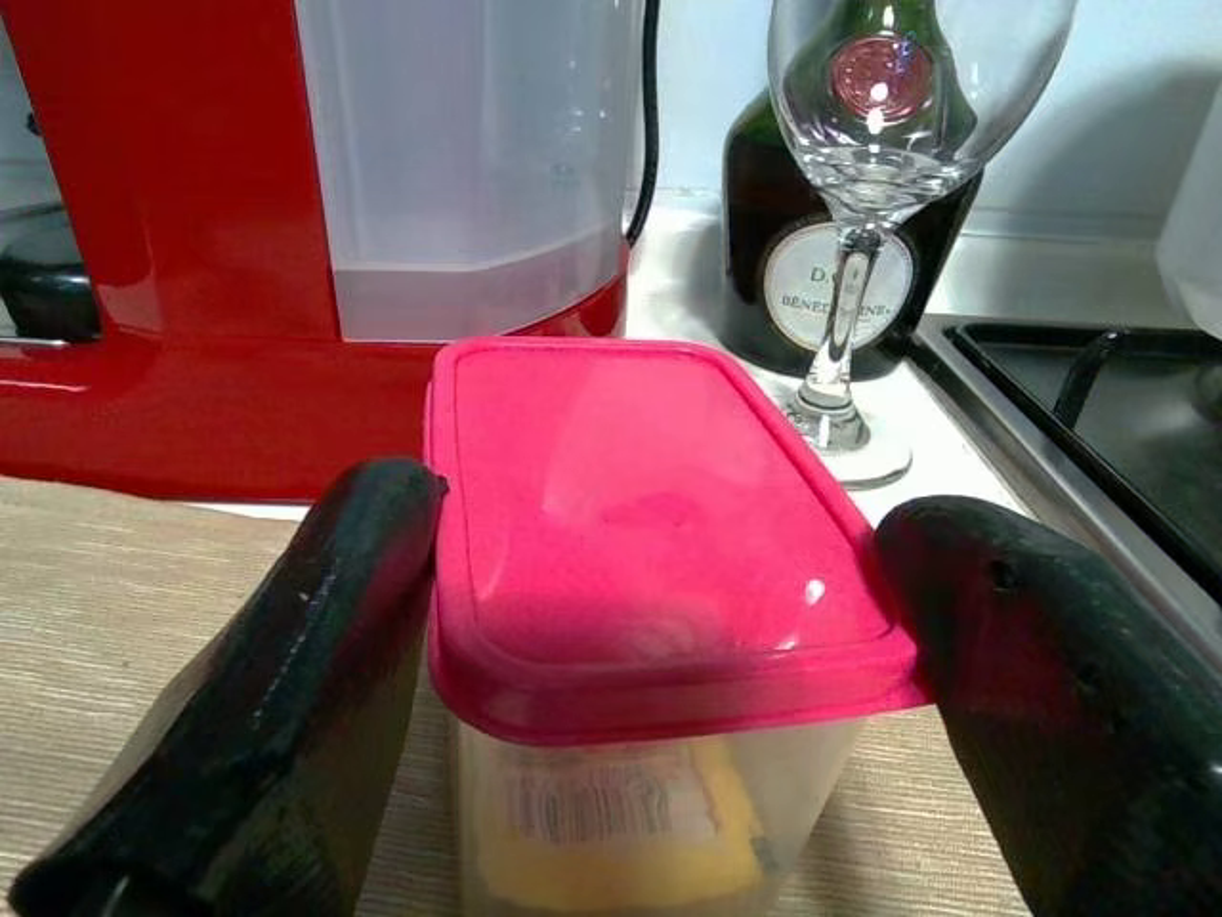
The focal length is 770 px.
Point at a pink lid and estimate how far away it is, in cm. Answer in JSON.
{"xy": [655, 564], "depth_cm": 9.8}
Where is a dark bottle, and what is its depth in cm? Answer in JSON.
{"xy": [778, 220], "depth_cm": 28.5}
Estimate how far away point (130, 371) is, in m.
0.196
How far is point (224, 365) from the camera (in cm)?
19.4
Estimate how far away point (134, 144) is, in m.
0.170
